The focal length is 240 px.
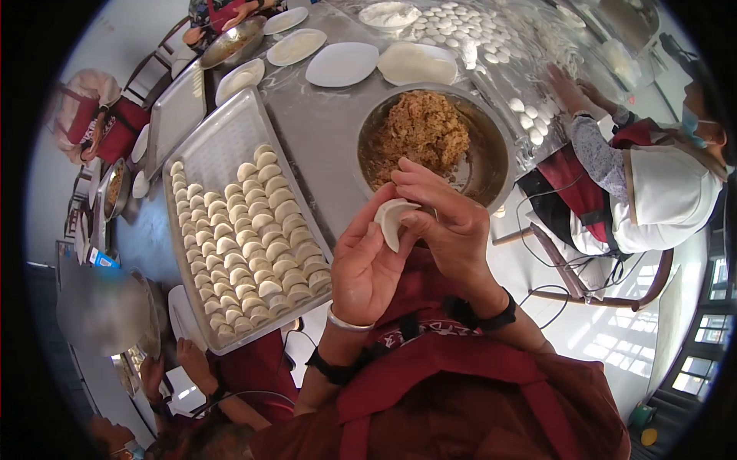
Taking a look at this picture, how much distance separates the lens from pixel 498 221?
1.03 metres

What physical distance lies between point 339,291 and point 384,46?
65.6 cm

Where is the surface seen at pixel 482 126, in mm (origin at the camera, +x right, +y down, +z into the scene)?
(191, -204, 405)

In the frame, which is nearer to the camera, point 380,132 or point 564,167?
point 380,132

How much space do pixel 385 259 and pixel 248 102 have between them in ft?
1.90

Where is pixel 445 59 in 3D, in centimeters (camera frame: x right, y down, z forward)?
(15.4, -43.6, 47.3)

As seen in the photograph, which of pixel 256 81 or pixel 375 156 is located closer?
pixel 375 156

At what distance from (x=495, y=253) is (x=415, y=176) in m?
0.95

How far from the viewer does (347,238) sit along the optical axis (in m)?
0.25

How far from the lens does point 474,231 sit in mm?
213

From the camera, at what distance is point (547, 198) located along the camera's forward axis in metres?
0.53

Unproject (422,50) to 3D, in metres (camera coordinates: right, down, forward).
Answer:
(0.096, -0.468, 0.480)

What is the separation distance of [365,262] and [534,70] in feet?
2.43

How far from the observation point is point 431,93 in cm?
34.2

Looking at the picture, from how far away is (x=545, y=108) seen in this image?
46.3 centimetres

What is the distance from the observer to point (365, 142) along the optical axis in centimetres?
40.5

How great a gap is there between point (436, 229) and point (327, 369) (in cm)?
22.5

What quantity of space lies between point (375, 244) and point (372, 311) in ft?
0.25

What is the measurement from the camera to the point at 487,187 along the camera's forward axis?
0.41 meters

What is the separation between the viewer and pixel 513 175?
0.36 m
